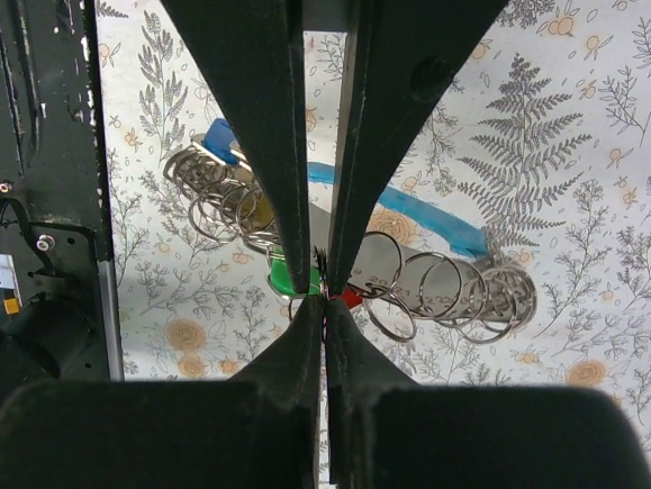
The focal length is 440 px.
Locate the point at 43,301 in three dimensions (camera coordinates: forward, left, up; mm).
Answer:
(388, 250, -51)

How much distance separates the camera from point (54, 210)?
371mm

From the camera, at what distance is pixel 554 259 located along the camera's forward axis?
15.13 inches

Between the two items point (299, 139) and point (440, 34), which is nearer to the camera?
point (440, 34)

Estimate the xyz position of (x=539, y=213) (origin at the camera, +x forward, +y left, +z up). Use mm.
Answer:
(365, -179, 26)

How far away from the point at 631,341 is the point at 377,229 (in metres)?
0.283

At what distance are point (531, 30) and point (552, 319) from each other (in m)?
0.256

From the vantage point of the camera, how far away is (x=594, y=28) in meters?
0.303

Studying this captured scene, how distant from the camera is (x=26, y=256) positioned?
1.263 ft

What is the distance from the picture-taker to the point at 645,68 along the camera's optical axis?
0.314 metres

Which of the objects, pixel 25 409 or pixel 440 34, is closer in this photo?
pixel 25 409

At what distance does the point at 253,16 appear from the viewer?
65 mm

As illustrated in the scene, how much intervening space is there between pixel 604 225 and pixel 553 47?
156mm

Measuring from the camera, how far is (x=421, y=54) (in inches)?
2.85

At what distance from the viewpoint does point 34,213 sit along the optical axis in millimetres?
372

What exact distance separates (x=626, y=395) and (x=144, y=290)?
502 mm

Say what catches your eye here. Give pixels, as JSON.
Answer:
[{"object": "keys", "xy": [285, 278]}, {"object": "keyring", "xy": [436, 292]}]

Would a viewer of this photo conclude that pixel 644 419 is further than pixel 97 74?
Yes
